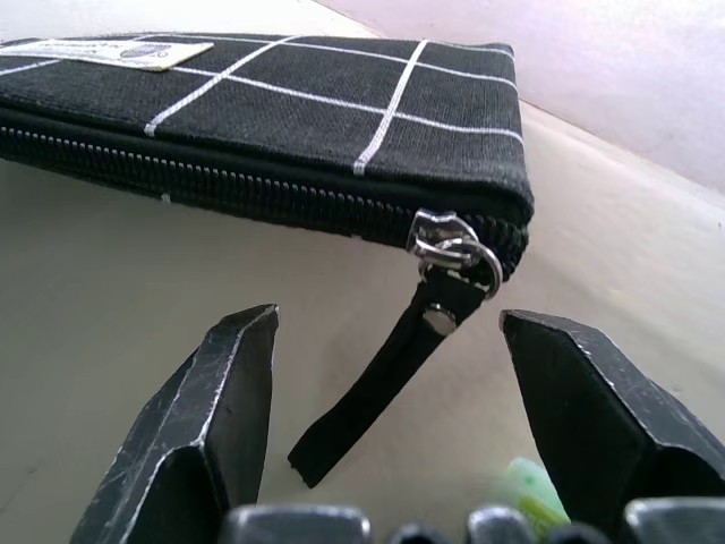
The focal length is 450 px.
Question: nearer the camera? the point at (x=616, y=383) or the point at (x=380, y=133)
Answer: That would be the point at (x=616, y=383).

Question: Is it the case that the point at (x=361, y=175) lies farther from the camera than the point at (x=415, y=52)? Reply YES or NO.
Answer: NO

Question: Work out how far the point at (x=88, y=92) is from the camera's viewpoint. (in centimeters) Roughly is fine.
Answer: About 11 cm from the camera.

